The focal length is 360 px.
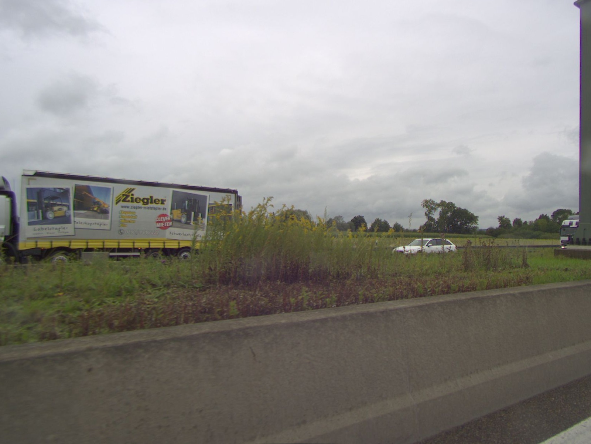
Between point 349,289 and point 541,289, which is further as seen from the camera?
point 541,289

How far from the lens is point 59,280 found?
3331mm

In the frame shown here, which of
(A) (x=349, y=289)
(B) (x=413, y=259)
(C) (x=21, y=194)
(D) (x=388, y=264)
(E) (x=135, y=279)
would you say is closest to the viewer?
(A) (x=349, y=289)

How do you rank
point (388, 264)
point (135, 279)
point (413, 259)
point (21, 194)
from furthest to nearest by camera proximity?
point (21, 194)
point (413, 259)
point (388, 264)
point (135, 279)

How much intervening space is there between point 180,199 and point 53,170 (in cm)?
515

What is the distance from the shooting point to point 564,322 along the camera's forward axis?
381cm

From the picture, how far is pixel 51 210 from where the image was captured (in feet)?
48.9

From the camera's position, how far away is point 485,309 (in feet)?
10.5

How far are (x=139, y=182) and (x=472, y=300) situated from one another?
1623 centimetres

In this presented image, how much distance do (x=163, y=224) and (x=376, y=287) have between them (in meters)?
15.4

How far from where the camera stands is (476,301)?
3.16 m

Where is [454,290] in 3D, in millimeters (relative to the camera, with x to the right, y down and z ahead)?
(1429, 591, 3239)

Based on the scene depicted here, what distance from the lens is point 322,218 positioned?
5226 millimetres

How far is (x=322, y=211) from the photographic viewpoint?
5236mm

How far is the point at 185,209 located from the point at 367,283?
1544cm

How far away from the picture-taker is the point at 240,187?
19.2 meters

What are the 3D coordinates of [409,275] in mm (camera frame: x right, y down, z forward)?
(1426, 649, 4523)

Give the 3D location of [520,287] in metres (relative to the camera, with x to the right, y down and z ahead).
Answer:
(2.23, 0.62, 3.55)

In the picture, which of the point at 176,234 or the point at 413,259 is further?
the point at 176,234

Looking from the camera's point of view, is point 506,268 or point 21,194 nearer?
point 506,268

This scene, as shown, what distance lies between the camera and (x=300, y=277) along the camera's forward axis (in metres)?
4.14

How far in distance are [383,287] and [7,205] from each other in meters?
16.6

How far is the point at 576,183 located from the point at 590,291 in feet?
19.3
